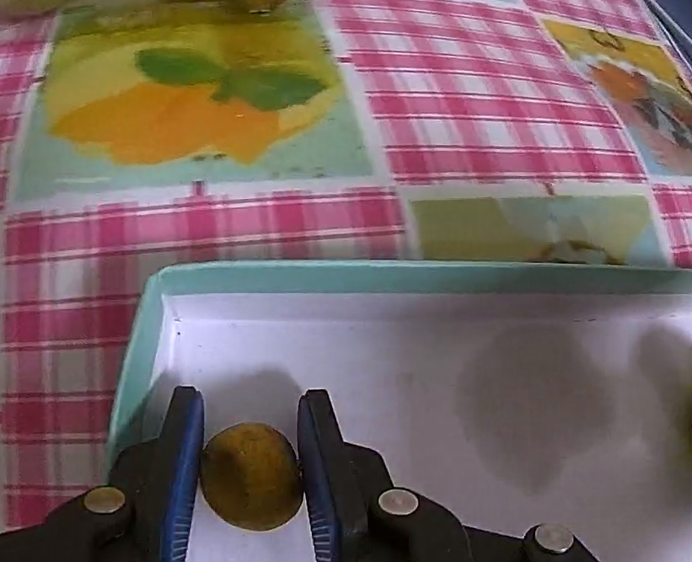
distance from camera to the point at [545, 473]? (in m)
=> The point at [545, 473] sits about 0.139 m away.
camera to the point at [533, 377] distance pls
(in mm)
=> Looks like 150 mm.
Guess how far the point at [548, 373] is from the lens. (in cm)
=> Looks like 15.2 cm.
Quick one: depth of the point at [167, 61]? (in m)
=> It's 0.170 m away.
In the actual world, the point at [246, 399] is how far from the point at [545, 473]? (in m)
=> 0.091 m or so.
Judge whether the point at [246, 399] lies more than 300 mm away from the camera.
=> no
